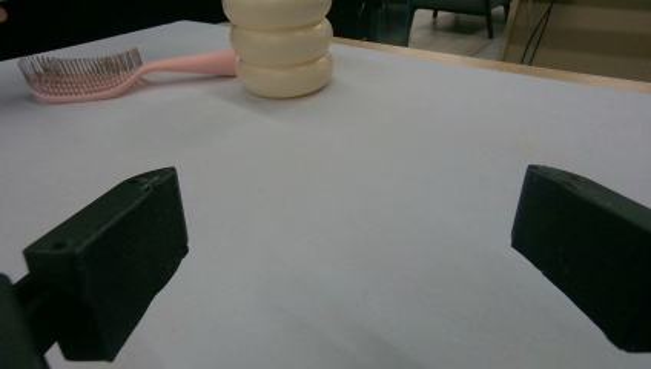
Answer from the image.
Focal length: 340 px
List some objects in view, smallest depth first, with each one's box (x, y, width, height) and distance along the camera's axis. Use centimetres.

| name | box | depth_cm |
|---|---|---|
| cream ribbed vase | [223, 0, 110, 98] | 30.4 |
| pink hairbrush | [18, 49, 218, 54] | 36.9 |

